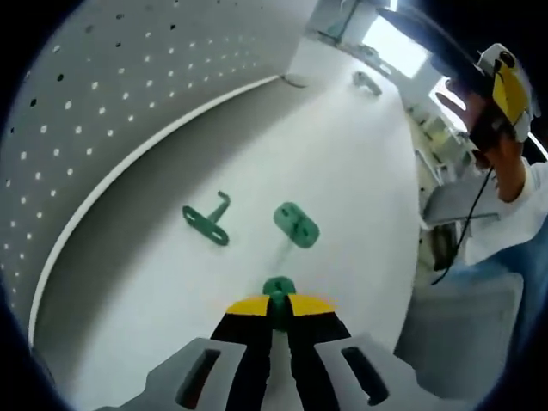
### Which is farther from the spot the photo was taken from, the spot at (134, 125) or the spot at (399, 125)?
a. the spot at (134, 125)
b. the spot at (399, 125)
b.

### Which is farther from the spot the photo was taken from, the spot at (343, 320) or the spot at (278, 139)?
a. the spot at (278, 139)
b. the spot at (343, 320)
a.

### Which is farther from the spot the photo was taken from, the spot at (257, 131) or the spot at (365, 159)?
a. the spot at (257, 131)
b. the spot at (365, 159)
b.

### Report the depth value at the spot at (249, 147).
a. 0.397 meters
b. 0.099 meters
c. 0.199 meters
c.

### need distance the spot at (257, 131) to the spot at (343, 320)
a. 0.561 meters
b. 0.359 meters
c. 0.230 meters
c.

